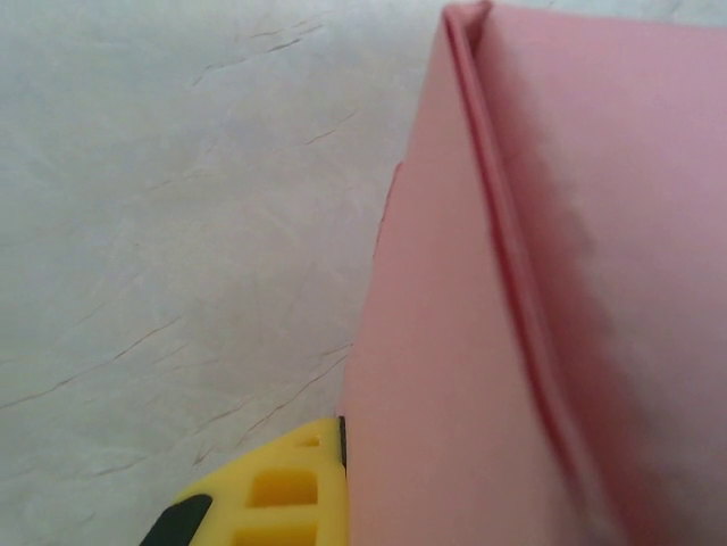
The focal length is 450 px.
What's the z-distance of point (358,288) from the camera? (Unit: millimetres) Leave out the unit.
120
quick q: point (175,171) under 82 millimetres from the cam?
No
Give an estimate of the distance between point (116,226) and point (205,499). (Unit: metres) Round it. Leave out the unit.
0.07
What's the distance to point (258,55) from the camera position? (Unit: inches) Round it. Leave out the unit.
5
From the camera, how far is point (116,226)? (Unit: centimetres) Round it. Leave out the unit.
11
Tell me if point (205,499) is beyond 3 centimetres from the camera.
Yes
